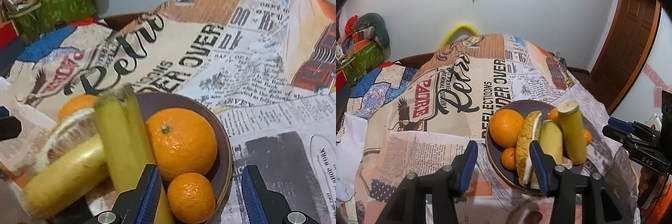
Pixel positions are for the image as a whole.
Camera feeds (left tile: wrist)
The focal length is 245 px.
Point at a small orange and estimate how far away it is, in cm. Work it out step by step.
Location: (191, 198)
Opposite edges: (169, 204), (213, 192)
Size in the image = √((213 − 169)² + (204 − 192)²) = 46 px
True size ≈ 3.1 cm
Depth = focal length × true size / size in the image = 245 × 3.1 / 46 = 16.5 cm
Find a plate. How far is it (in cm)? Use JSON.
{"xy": [226, 168], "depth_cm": 20.0}
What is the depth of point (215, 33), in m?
0.44
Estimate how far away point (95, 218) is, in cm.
7.6
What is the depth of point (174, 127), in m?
0.19
